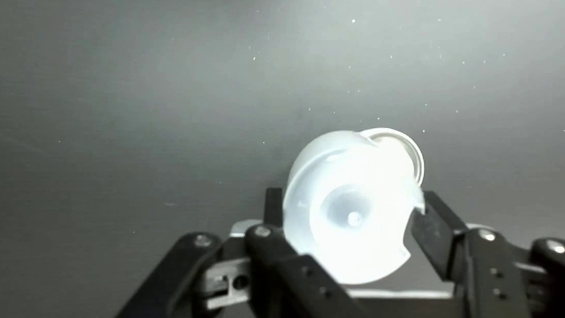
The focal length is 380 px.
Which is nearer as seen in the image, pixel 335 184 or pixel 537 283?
pixel 537 283

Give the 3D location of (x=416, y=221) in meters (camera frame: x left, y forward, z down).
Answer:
(-0.058, 0.162, 0.027)

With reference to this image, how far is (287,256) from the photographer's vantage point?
104mm

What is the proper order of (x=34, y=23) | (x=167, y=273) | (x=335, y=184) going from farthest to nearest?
1. (x=34, y=23)
2. (x=335, y=184)
3. (x=167, y=273)

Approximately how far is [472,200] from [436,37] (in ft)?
0.653

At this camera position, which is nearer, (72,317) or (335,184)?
(335,184)

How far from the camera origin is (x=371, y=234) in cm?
16.1

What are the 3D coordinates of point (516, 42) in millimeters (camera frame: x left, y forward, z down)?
(-277, 449, -137)

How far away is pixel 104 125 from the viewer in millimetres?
425

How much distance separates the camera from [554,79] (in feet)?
1.491

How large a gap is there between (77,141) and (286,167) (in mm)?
237

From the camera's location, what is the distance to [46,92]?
16.52 inches

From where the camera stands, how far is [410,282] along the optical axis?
458mm

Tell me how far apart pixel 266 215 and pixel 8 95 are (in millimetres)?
418

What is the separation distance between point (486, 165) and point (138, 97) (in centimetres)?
41.6

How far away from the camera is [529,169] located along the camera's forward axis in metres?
0.460

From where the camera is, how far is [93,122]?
42.5 centimetres

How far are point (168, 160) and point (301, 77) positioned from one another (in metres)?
0.179

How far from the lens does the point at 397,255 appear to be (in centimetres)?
16.3

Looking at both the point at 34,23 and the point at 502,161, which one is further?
the point at 502,161

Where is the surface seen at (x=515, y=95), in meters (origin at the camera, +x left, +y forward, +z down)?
(-0.278, 0.452, -0.075)

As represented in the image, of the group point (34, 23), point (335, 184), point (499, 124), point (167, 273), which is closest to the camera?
point (167, 273)

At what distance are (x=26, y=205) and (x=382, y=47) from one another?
444mm
